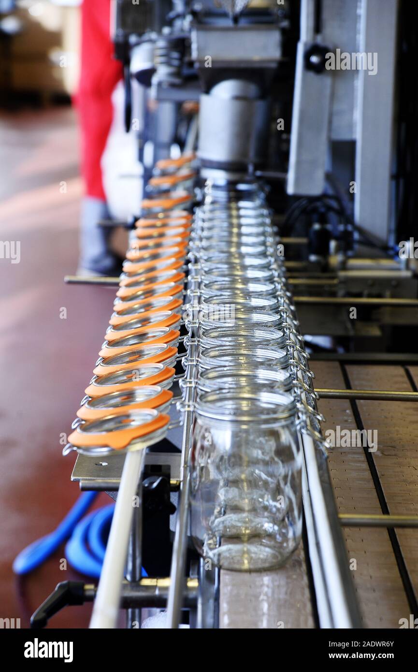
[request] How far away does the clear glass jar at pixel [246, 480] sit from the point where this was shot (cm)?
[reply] 100.0 cm.
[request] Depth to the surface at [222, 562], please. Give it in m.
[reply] It's roughly 0.965 m from the lens.
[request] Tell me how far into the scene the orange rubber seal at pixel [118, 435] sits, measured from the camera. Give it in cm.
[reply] Roughly 98.4 cm.
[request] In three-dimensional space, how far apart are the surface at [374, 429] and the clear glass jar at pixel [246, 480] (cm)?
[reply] approx 31.3 cm
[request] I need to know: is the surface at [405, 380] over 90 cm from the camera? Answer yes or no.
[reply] yes
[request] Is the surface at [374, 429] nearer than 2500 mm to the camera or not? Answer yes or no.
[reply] yes
